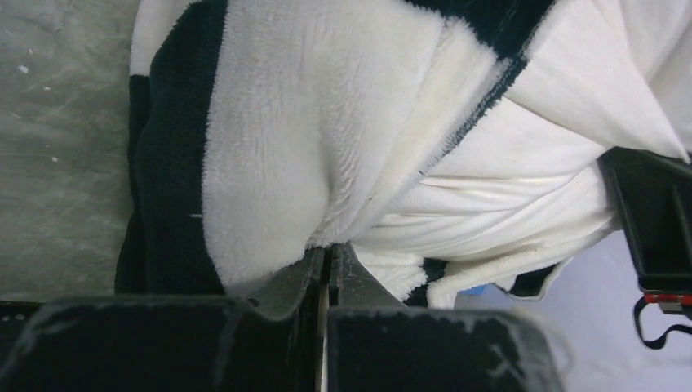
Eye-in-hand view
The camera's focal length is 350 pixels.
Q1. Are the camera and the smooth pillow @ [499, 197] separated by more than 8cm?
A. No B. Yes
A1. B.

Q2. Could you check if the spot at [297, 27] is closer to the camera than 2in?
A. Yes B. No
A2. B.

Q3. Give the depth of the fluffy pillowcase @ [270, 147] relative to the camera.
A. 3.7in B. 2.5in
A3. A.

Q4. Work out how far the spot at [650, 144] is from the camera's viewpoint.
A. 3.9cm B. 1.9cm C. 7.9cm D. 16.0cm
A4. D.

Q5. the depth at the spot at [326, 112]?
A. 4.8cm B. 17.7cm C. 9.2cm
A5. C.

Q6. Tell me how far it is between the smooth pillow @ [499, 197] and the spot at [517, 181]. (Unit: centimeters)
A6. 1.1cm

